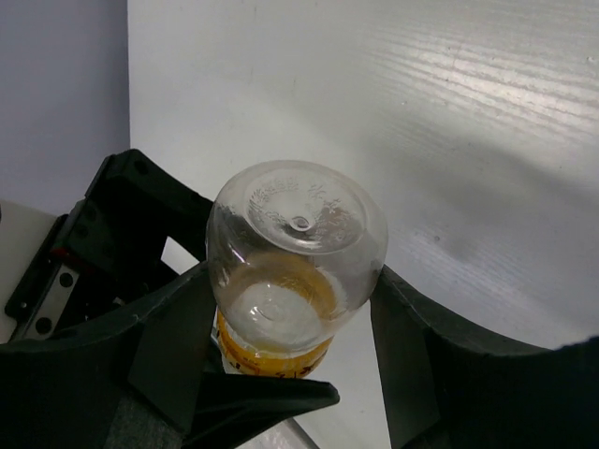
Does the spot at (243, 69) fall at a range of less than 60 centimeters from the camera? Yes.
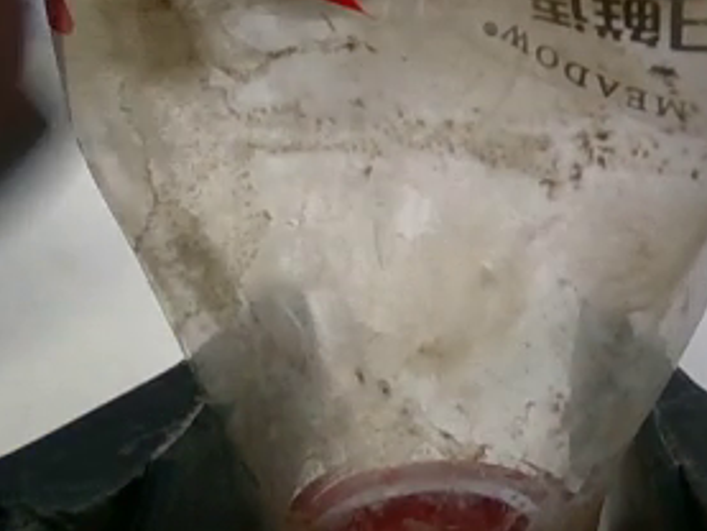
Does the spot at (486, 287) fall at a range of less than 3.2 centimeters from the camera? No.
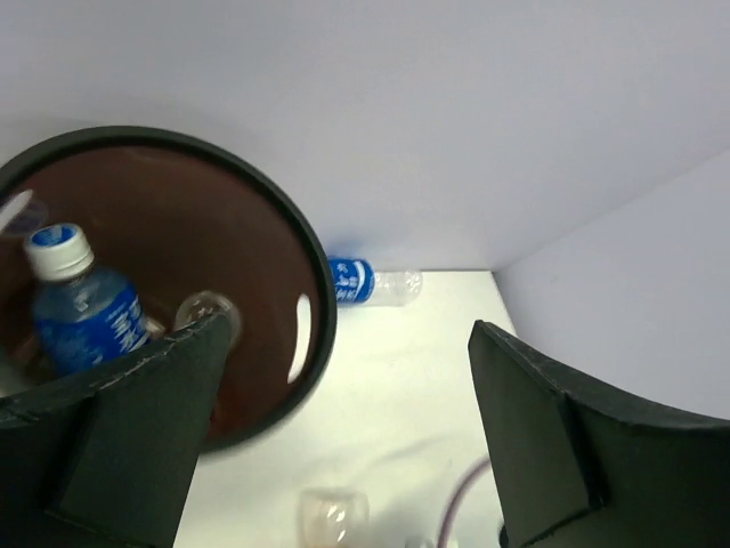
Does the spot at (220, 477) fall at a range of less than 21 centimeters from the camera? No.
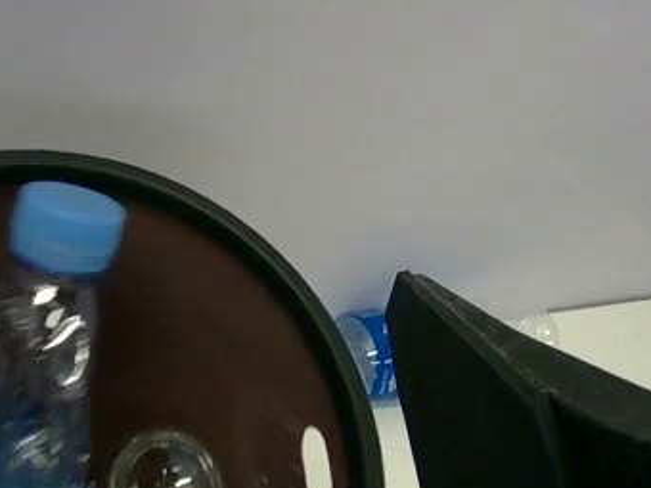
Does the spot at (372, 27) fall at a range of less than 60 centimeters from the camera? Yes.
